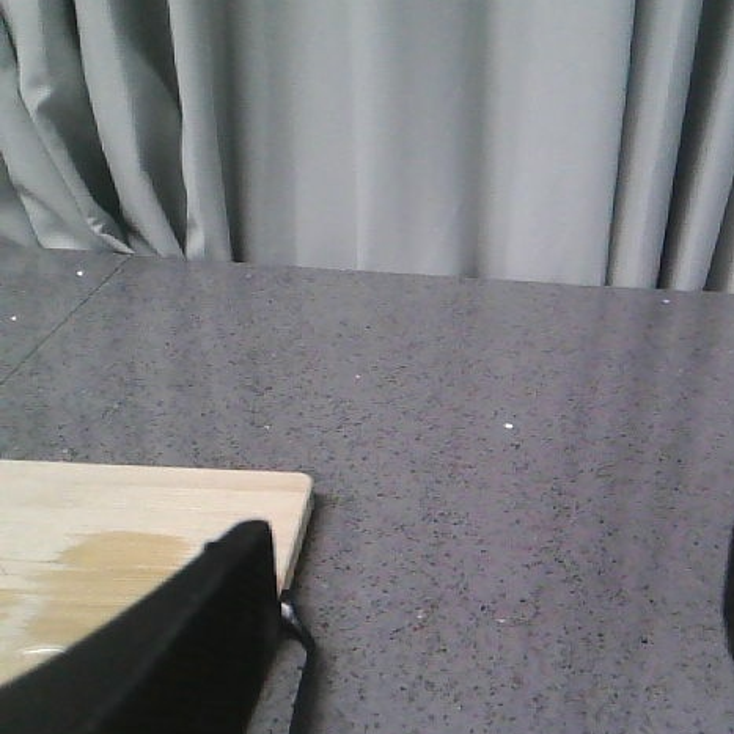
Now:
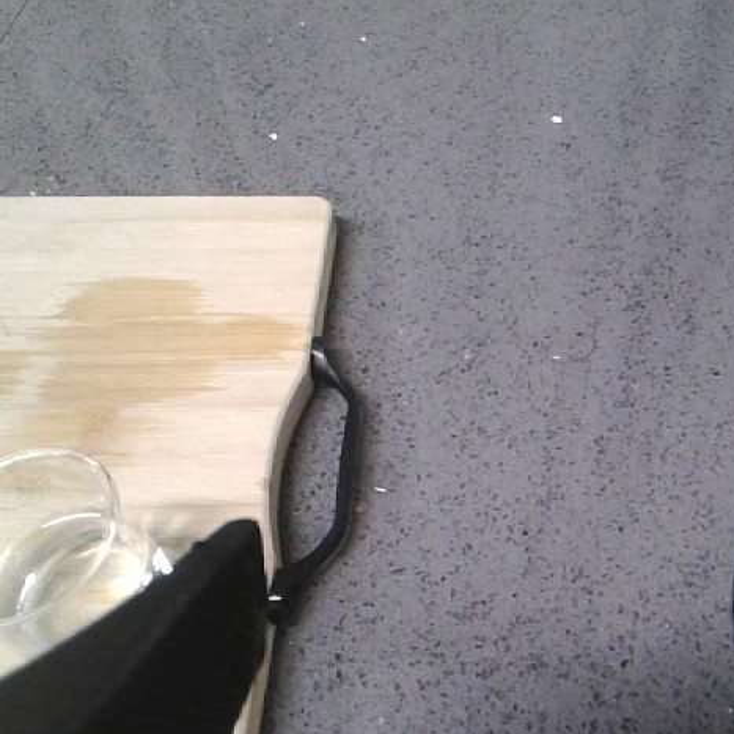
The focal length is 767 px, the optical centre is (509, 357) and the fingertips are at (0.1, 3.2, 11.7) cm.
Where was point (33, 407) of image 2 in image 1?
[16, 639]
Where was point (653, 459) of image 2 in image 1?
[587, 718]
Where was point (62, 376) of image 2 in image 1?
[48, 613]
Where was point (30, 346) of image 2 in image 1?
[24, 586]
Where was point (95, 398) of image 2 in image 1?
[75, 634]
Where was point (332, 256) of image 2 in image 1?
[307, 524]
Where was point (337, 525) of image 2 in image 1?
out of view
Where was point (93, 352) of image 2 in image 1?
[82, 594]
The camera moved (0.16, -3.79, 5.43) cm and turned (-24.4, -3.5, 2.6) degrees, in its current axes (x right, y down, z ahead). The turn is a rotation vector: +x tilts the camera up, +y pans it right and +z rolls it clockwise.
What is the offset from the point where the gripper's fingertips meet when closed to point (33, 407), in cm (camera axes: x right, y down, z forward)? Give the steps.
In image 1: (16, 639)
Lens distortion: small
Without the rotation = (16, 639) rotated by (24.4, 3.5, -2.6) degrees = (113, 316)
Shift in y = 316 - 407 = -91 px
Pixels from centre = 316 - 357 = -41 px
Depth = (focal length * move down - pixels from centre * move ahead) / shift = (767 * (-3.79) - (-41) * 5.43) / (-91) = (-2906.93 - (-222.63)) / (-91) = -2684.3 / (-91) = 29.5 cm
Right of the camera ≈ -18.0 cm
Down from the camera ≈ 1.9 cm
From the fingertips = (right, down, depth) - fingertips = (-18.0, 1.9, 29.5) - (0.1, 3.2, 11.7) = (-18.1, -1.3, 17.8) cm
Would closing now pinch that exact spot? no
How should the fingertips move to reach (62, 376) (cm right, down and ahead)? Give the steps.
In image 1: (48, 613)
Lens distortion: small
Without the rotation = (48, 613) rotated by (24.4, 3.5, -2.6) degrees = (135, 292)
Shift in y = 292 - 376 = -84 px
Pixels from centre = 292 - 357 = -65 px
Depth = (focal length * move down - pixels from centre * move ahead) / shift = (767 * (-3.79) - (-65) * 5.43) / (-84) = (-2906.93 - (-352.95)) / (-84) = -2553.98 / (-84) = 30.4 cm
Right of the camera ≈ -17.5 cm
Down from the camera ≈ 0.8 cm
From the fingertips = (right, down, depth) - fingertips = (-17.5, 0.8, 30.4) - (0.1, 3.2, 11.7) = (-17.6, -2.4, 18.7) cm
Would closing now pinch that exact spot? no
